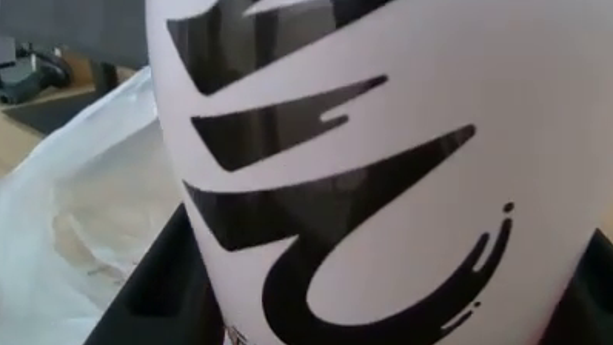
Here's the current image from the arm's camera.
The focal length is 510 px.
Prompt: how far away is the spot at pixel (14,103) from the bottle at (405,156)
Reply in plain English.
Response: The spot at pixel (14,103) lies at a distance from the bottle at (405,156) of about 92.7 cm.

Prompt: Is the spot at pixel (45,177) farther from the camera than the bottle at (405,156), or is it the other way around? Reply in plain English.
Response: Between the bottle at (405,156) and the spot at pixel (45,177), the one that lies farther from the camera is the spot at pixel (45,177).

Prompt: In terms of distance from the camera, by what margin does the spot at pixel (37,270) exceed the spot at pixel (167,325)? Reply in plain English.
Response: The additional distance from the camera to the spot at pixel (37,270), beyond the spot at pixel (167,325), is 28.7 cm.

